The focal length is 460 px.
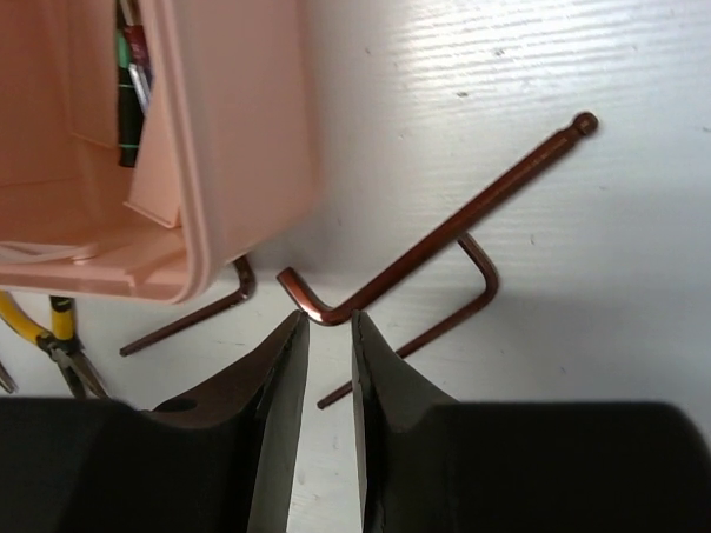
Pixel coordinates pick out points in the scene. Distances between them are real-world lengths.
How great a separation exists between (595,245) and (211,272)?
0.162m

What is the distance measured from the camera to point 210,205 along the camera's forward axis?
157 mm

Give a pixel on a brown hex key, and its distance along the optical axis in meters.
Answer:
(443, 228), 0.227 meters

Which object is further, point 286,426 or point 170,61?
point 170,61

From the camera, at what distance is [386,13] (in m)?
0.214

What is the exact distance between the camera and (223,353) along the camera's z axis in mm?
323

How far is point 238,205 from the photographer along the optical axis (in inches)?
6.98

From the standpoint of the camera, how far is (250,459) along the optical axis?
0.060m

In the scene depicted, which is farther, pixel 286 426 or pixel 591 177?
pixel 591 177

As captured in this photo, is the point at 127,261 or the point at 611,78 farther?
the point at 127,261

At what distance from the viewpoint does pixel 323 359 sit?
11.24 inches

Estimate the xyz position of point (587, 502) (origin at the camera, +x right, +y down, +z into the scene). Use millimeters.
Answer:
(15, 16, 30)

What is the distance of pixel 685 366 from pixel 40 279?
294 millimetres

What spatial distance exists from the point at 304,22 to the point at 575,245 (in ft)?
0.553

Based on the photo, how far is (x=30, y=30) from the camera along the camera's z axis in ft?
0.931

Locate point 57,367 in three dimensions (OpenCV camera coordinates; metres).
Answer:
(-0.279, 0.095, 0.422)

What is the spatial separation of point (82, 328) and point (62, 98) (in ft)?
0.625

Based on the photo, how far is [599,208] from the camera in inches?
7.83
